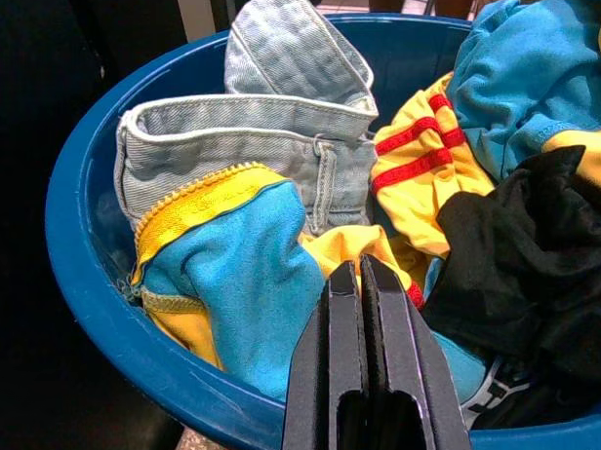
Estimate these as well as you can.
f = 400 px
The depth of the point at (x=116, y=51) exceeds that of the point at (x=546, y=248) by 0.09 m.
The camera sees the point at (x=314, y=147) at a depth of 0.23 m.
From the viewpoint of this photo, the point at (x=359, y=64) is 0.25 m away.
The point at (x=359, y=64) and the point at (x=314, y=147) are 0.07 m apart.
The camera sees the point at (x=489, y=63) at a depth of 0.24 m.
